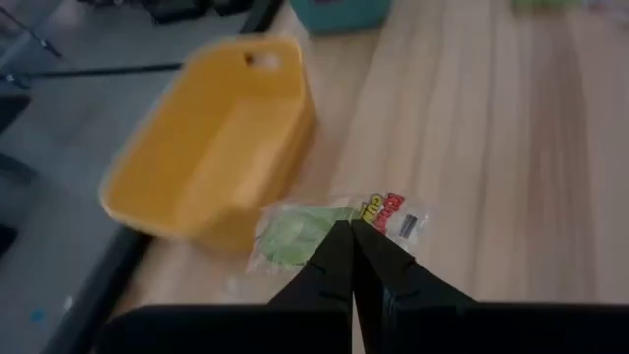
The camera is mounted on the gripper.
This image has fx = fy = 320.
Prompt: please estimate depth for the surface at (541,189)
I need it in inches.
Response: 6.8

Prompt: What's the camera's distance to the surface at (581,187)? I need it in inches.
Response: 6.5

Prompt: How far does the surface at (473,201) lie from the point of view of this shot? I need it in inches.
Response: 7.1

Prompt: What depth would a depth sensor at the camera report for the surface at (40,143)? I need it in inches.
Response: 86.1

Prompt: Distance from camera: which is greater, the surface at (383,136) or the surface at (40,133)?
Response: surface at (40,133)

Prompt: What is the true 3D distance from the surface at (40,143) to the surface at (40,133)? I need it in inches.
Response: 5.3

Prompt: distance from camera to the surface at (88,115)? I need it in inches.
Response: 84.7

